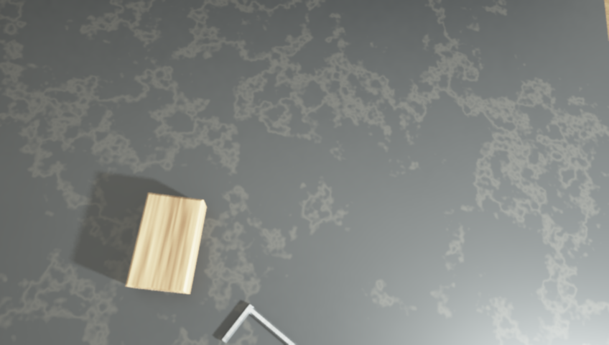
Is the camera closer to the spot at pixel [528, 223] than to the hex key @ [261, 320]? nope
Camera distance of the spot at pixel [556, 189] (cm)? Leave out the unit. 36.2
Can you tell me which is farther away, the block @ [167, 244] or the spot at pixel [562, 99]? spot at pixel [562, 99]
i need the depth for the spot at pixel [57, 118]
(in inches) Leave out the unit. 12.9
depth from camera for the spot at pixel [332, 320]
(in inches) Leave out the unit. 12.0
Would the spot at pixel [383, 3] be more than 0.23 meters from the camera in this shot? yep
